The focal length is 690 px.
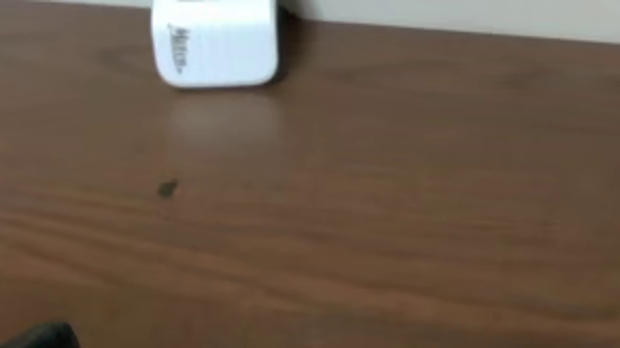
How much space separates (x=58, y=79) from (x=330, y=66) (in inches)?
8.01

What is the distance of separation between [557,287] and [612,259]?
3.8 cm

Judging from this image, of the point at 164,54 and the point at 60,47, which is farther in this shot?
the point at 60,47

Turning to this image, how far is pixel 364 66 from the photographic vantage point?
1.769 ft

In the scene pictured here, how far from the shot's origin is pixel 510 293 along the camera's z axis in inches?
12.94

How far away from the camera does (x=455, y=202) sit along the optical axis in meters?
0.39

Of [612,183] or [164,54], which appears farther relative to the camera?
[164,54]

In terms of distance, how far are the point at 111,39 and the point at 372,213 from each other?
12.74 inches

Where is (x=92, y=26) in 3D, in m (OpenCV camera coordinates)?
(-0.186, -0.130, 0.627)

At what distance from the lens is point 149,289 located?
13.92 inches

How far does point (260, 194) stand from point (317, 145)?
0.06m

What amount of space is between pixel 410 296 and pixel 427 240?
0.134 feet

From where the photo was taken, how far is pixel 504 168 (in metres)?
0.41

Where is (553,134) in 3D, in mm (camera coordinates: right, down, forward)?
(162, -26, 440)

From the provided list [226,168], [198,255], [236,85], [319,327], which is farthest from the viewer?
[236,85]

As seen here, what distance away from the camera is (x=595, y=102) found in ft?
1.55

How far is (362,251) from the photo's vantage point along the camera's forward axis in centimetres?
36.3

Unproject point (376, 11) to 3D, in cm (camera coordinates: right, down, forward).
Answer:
(6.0, -14.4, 60.0)

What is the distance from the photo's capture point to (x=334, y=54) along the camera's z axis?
0.56 metres

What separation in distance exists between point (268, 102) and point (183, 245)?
15.3 cm

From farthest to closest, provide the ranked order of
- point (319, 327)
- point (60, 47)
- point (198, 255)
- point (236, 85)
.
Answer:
point (60, 47), point (236, 85), point (198, 255), point (319, 327)

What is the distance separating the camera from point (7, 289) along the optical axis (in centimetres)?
36.3

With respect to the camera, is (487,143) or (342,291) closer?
(342,291)
